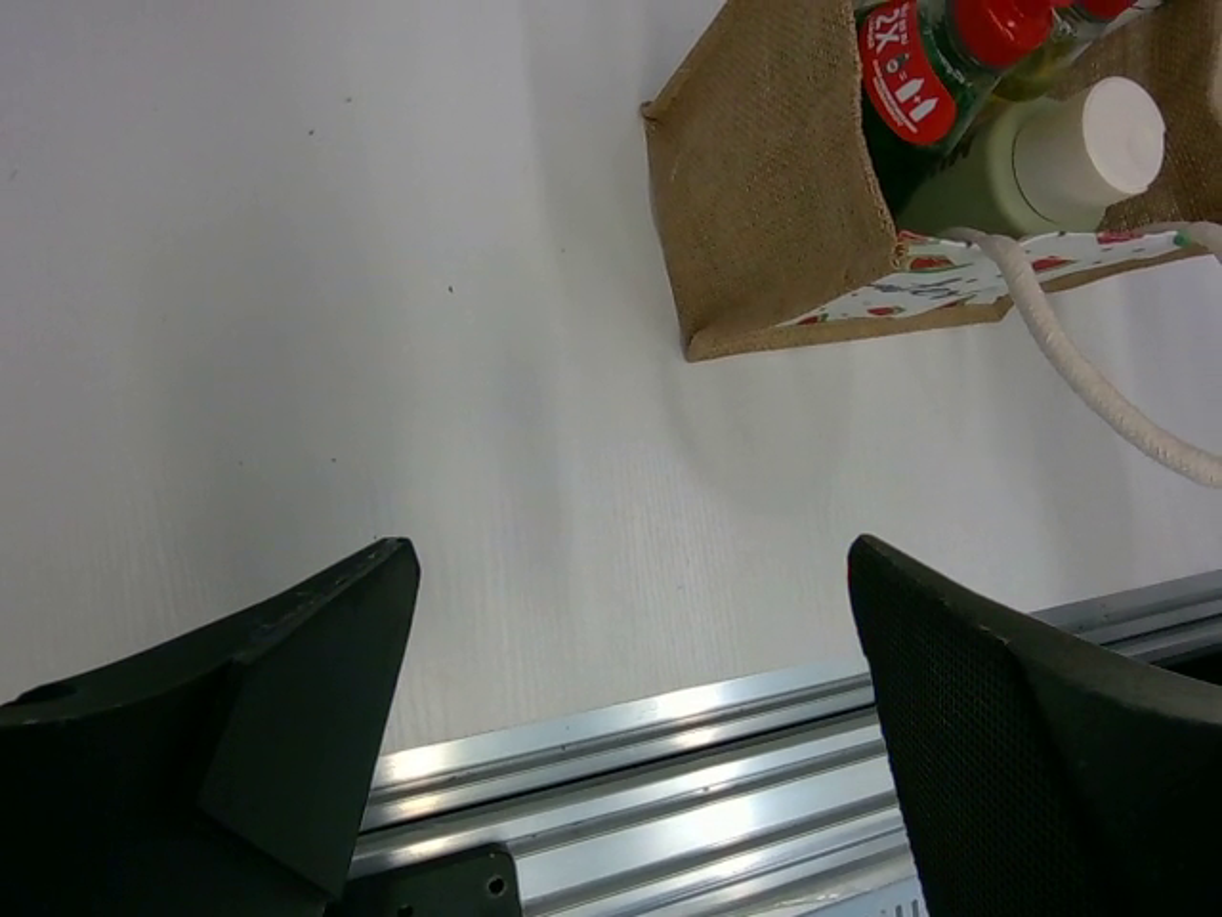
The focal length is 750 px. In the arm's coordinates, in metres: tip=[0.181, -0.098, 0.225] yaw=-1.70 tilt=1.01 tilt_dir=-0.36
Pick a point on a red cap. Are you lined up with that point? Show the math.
Red cap: at (999, 29)
Spot straight below the gripper: (474, 544)
Error right in the image ≈ 0.126 m
Error up in the image ≈ 0.155 m
Image right, in the arm's axes = (cos(yaw), sin(yaw)) = (cos(-1.70), sin(-1.70)) = (-0.129, -0.992)
Image up, in the arm's axes = (-sin(yaw), cos(yaw)) = (0.992, -0.129)
Move = error right × image right + error up × image up = 0.126 × (-0.129, -0.992) + 0.155 × (0.992, -0.129) = (0.138, -0.145) m
Goal = tip + move = (0.181, -0.098) + (0.138, -0.145) = (0.319, -0.243) m
Length of the move = √(0.138² + (-0.145)²) = 0.200 m
Lined up (within 0.02 m)? 0.200 ≥ 0.02, so no
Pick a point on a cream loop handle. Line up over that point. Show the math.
Cream loop handle: at (1165, 447)
Spot straight below the gripper: (474, 544)
Error right in the image ≈ 0.201 m
Error up in the image ≈ 0.031 m
Image right, in the arm's axes = (cos(yaw), sin(yaw)) = (cos(-1.70), sin(-1.70)) = (-0.129, -0.992)
Image up, in the arm's axes = (-sin(yaw), cos(yaw)) = (0.992, -0.129)
Move = error right × image right + error up × image up = 0.201 × (-0.129, -0.992) + 0.031 × (0.992, -0.129) = (0.005, -0.203) m
Goal = tip + move = (0.181, -0.098) + (0.005, -0.203) = (0.186, -0.301) m
Length of the move = √(0.005² + (-0.203)²) = 0.203 m
Lined up already (within 0.02 m)? 0.203 ≥ 0.02, so no
